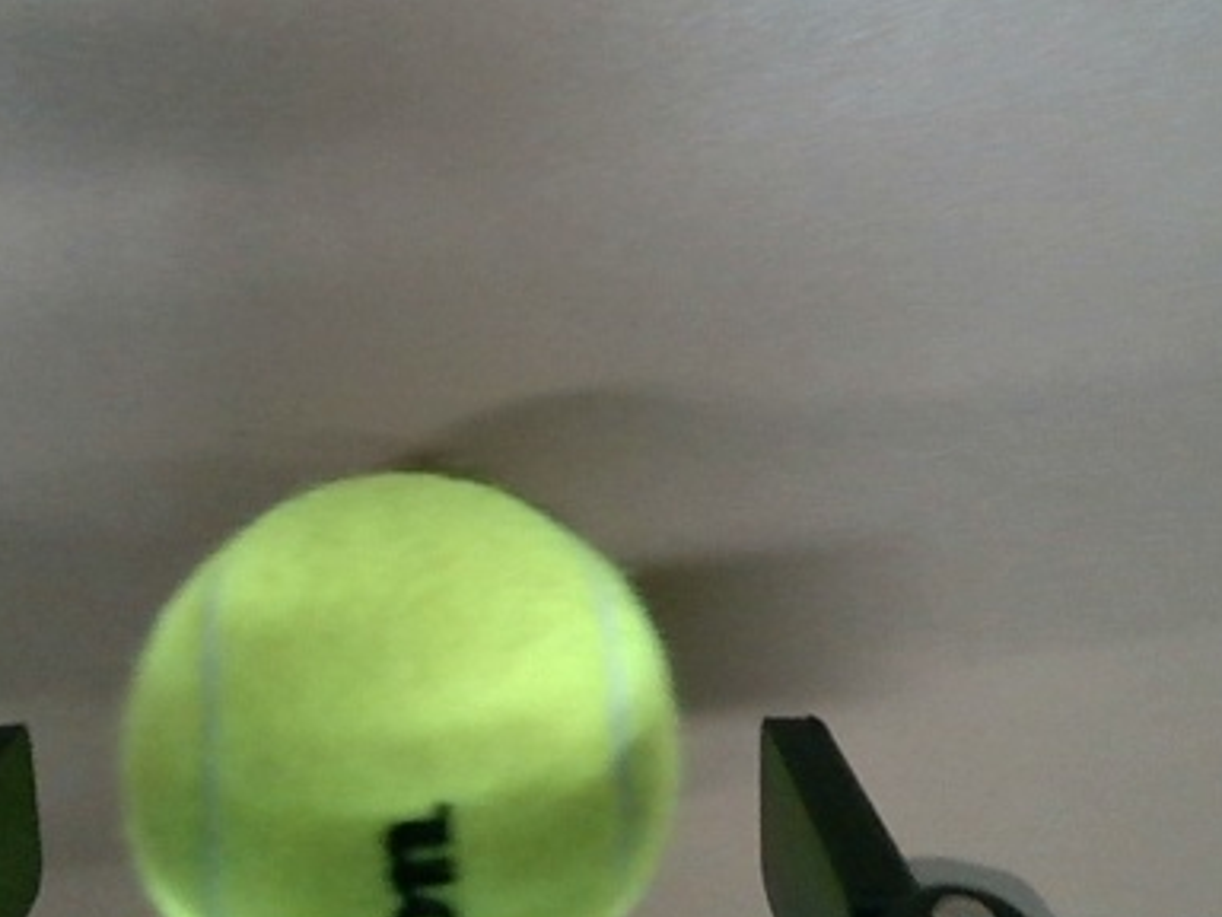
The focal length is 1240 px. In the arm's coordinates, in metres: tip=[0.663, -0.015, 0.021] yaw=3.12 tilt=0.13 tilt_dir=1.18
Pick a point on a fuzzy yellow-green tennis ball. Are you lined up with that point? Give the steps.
Fuzzy yellow-green tennis ball: at (405, 746)
Spot straight below the gripper: (400, 749)
Error right in the image: about 0.005 m
Error up in the image: about 0.021 m
Image right, in the arm's axes = (cos(yaw), sin(yaw)) = (cos(3.12), sin(3.12)) = (-1.000, 0.022)
Image up, in the arm's axes = (-sin(yaw), cos(yaw)) = (-0.022, -1.000)
Move = error right * image right + error up * image up = 0.005 * (-1.000, 0.022) + 0.021 * (-0.022, -1.000) = (-0.005, -0.021) m
Target = tip + move = (0.663, -0.015) + (-0.005, -0.021) = (0.658, -0.036) m
Length of the move = sqrt((-0.005)^2 + (-0.021)^2) = 0.022 m
Lined up (within 0.02 m)? 0.022 >= 0.02, so no
